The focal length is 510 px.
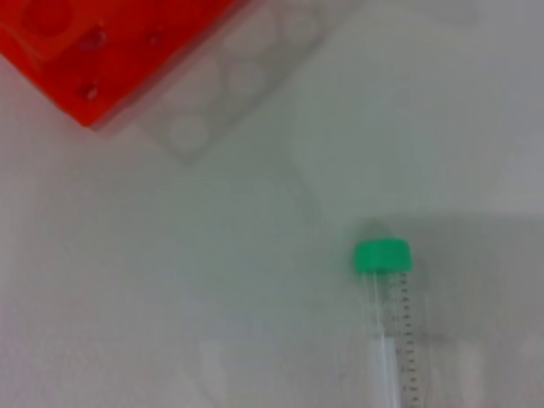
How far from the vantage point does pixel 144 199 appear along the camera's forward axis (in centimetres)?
20.6

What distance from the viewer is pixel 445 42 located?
236mm

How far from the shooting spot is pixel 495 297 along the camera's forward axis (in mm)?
222

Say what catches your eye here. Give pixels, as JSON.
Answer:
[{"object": "rack", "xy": [102, 51]}]

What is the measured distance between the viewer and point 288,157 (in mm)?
220

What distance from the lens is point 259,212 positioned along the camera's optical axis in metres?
0.21

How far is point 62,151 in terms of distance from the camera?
20.9 centimetres

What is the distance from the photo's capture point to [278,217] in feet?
0.71

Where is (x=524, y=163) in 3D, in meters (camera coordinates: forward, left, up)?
(0.233, -0.111, 0.019)

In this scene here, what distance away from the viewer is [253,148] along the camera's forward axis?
8.61 inches

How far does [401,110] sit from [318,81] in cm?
4.0

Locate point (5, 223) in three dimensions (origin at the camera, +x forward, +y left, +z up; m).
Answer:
(0.200, 0.105, -0.007)

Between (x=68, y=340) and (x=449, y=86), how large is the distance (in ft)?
0.63

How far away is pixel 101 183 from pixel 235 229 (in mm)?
57
